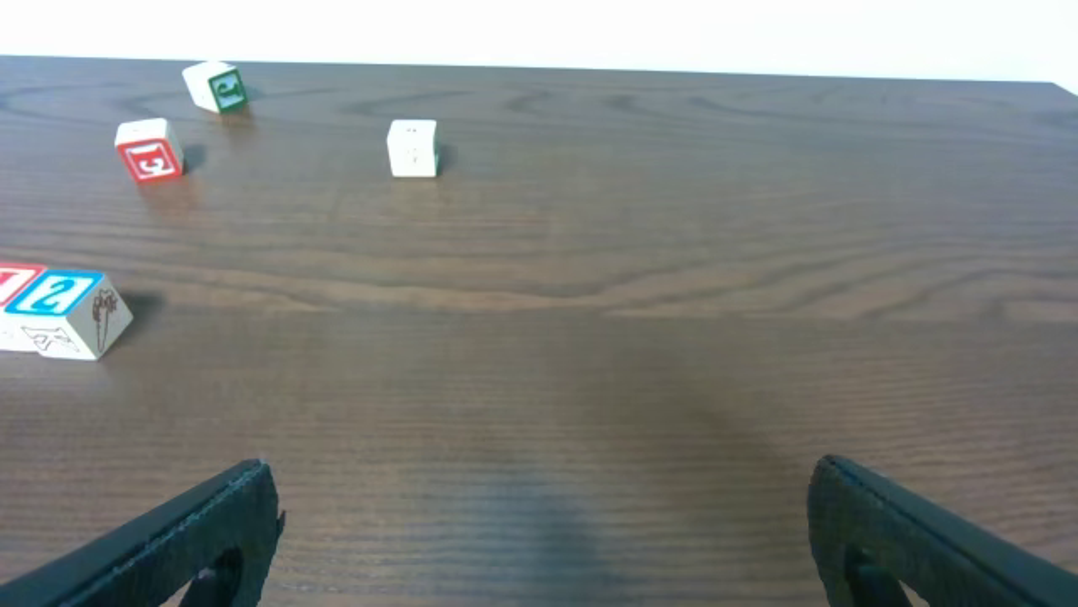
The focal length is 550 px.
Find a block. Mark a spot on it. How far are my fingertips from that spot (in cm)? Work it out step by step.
Where the fingertips would meet: at (532, 502), depth ~ 9.5 cm
Block: at (69, 312), depth ~ 24.4 cm
Ahead = object depth - fingertip depth = 24.4 - 9.5 = 14.9 cm
Right of the fingertips ~ -20.9 cm
Down from the fingertips ~ -3.0 cm
Straight-line distance = sqrt(ahead**2 + right**2 + down**2) = sqrt(14.9**2 + (-20.9)**2 + (-3.0)**2) = 25.8 cm
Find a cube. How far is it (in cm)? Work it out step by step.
Position in the image: (214, 85)
Edge pixels: (191, 95), (239, 79)
Apparent size = sqrt((239 - 191)**2 + (95 - 79)**2) = 51 px
Actual size ~ 4.1 cm
Depth = focal length * actual size / apparent size = 550 * 4.1 / 51 = 44.2 cm
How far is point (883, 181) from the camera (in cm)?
40.4
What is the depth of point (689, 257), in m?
0.331
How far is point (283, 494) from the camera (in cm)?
21.6
